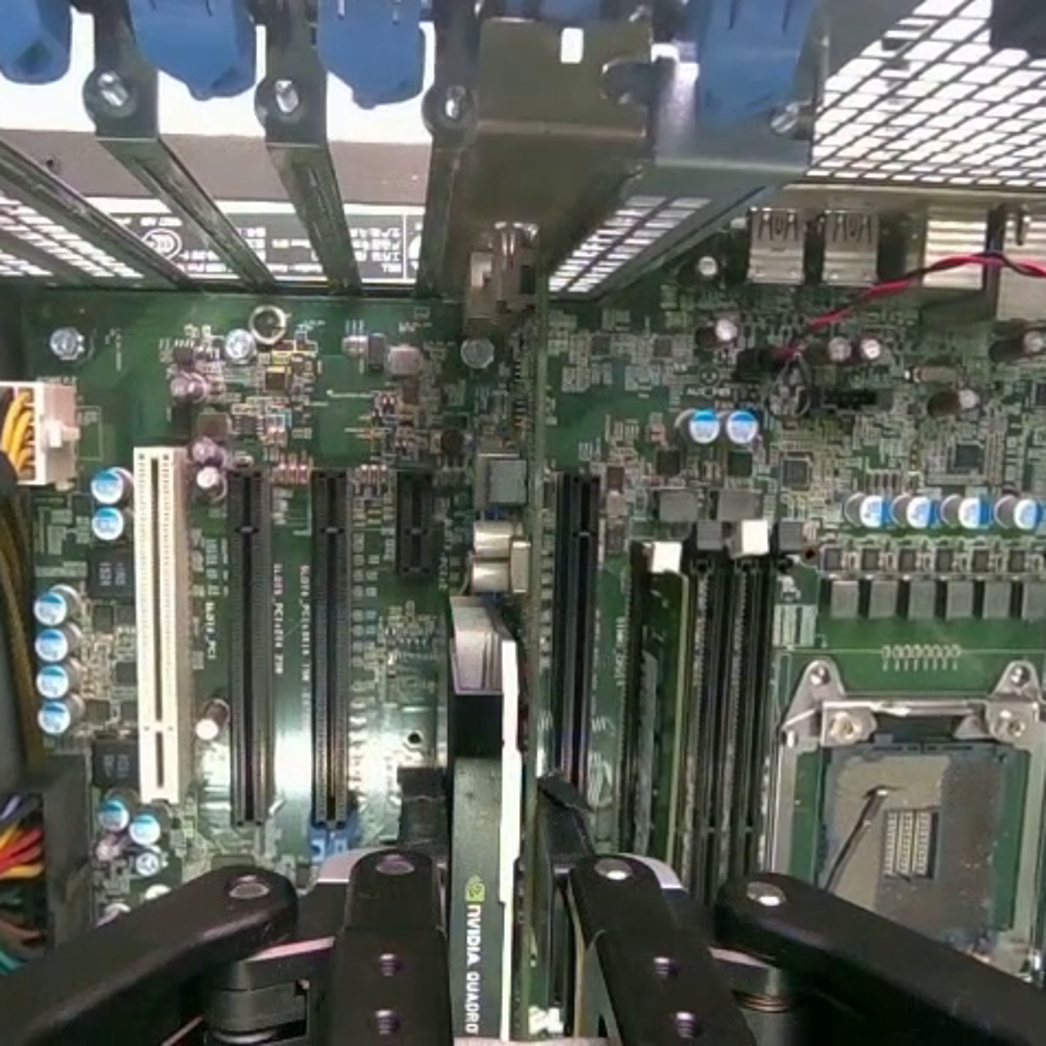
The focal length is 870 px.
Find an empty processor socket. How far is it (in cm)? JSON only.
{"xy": [900, 816], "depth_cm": 23.2}
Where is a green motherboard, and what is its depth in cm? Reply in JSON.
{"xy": [779, 433], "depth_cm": 22.0}
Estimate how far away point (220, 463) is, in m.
0.210
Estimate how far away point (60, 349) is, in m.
0.208
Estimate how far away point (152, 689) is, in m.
0.206
